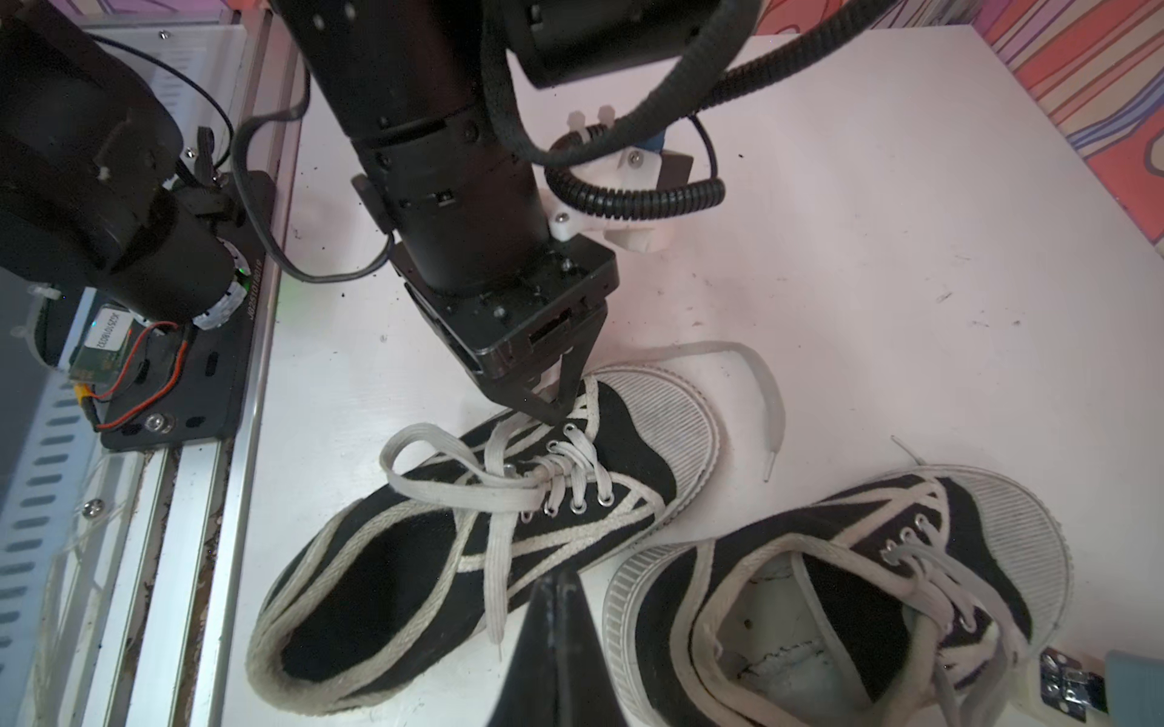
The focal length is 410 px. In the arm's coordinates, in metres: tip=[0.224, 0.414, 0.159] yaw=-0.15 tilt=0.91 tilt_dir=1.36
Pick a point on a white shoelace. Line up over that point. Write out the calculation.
White shoelace: pixel (511, 495)
Spot straight below the gripper: (543, 581)
Gap right in the image ≈ -0.018 m
Gap up in the image ≈ 0.031 m
Image right, in the arm's axes = (cos(yaw), sin(yaw)) = (cos(-0.15), sin(-0.15)) = (0.989, -0.149)
Image up, in the arm's axes = (-sin(yaw), cos(yaw)) = (0.149, 0.989)
Move = gap right · image right + gap up · image up = -0.018 · (0.989, -0.149) + 0.031 · (0.149, 0.989) = (-0.013, 0.033) m
New position = tip + move = (0.224, 0.414) + (-0.013, 0.033) = (0.211, 0.447) m
Length of the move = √((-0.013)² + 0.033²) = 0.035 m
Already lined up (within 0.02 m)? 0.035 ≥ 0.02, so no
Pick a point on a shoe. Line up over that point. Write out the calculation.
Shoe: pixel (418, 569)
Spot straight below the gripper: (543, 581)
Gap right in the image ≈ -0.057 m
Gap up in the image ≈ 0.005 m
Image right, in the arm's axes = (cos(yaw), sin(yaw)) = (cos(-0.15), sin(-0.15)) = (0.989, -0.149)
Image up, in the arm's axes = (-sin(yaw), cos(yaw)) = (0.149, 0.989)
Move = gap right · image right + gap up · image up = -0.057 · (0.989, -0.149) + 0.005 · (0.149, 0.989) = (-0.056, 0.013) m
New position = tip + move = (0.224, 0.414) + (-0.056, 0.013) = (0.168, 0.427) m
Length of the move = √((-0.056)² + 0.013²) = 0.057 m
Already lined up (within 0.02 m)? 0.057 ≥ 0.02, so no
